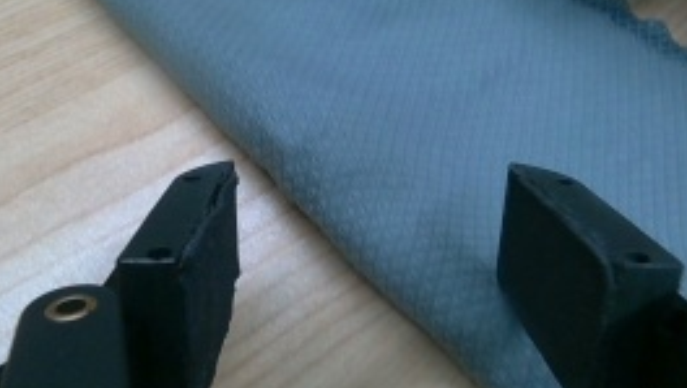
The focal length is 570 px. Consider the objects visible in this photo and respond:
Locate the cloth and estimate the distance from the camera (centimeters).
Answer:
(415,32), 14.9 centimeters

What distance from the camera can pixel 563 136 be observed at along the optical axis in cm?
13.5

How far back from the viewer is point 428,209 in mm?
108

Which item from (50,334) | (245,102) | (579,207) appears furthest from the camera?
(245,102)

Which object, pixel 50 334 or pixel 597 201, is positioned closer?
pixel 50 334

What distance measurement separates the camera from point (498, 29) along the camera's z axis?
0.158 metres

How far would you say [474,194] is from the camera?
0.381 feet

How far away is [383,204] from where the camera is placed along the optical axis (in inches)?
4.15

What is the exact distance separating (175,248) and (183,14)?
7.9 cm

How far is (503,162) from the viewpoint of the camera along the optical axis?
0.413 feet

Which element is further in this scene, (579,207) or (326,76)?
(326,76)

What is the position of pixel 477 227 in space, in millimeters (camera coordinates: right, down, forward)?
(25, 6, 109)

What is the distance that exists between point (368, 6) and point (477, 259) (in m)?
0.082

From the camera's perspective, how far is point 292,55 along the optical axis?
0.131 meters

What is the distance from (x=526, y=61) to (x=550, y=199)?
82 mm

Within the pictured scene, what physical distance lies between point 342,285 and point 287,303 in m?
0.012

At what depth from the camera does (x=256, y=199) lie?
12.6 centimetres

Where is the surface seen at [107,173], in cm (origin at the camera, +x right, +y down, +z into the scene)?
(-5.4, -0.5, 12.6)
